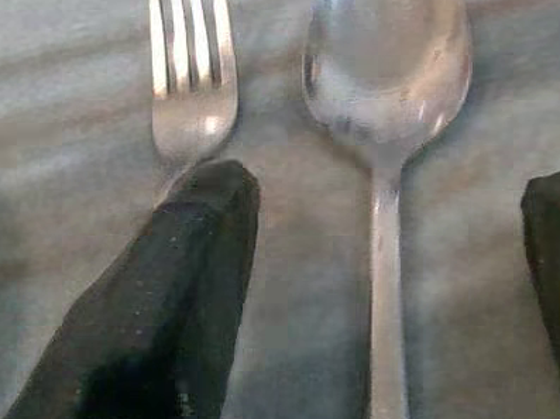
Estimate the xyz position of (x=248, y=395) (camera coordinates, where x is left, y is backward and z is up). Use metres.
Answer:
(0.005, -0.099, -0.031)

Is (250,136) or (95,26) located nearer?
(250,136)

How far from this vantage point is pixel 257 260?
11.5cm

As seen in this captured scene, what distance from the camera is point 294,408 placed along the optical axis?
9.6 cm

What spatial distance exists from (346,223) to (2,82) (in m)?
0.121

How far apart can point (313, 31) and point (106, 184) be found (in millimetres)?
60

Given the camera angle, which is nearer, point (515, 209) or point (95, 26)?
point (515, 209)

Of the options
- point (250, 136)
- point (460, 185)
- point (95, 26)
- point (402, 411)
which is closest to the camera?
point (402, 411)

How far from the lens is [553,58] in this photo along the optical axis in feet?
0.422

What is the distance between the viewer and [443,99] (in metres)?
0.119

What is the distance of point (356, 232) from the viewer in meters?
0.113

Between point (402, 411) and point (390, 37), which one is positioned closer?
point (402, 411)

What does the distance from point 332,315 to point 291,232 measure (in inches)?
0.81

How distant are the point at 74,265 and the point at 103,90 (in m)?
0.057

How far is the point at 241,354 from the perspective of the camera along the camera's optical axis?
0.103 m

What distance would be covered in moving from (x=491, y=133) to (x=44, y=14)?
6.11 inches

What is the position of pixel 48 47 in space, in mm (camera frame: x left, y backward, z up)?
(72, -182, 51)

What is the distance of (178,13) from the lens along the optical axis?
0.175 meters

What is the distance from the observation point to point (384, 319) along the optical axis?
0.331ft

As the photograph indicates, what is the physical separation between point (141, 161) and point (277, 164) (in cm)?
3.4

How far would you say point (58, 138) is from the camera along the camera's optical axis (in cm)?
15.2

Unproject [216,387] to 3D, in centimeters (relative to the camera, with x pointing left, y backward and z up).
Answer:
(0.9, -8.4, -2.5)

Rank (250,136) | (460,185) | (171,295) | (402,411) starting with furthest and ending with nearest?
(250,136) → (460,185) → (402,411) → (171,295)
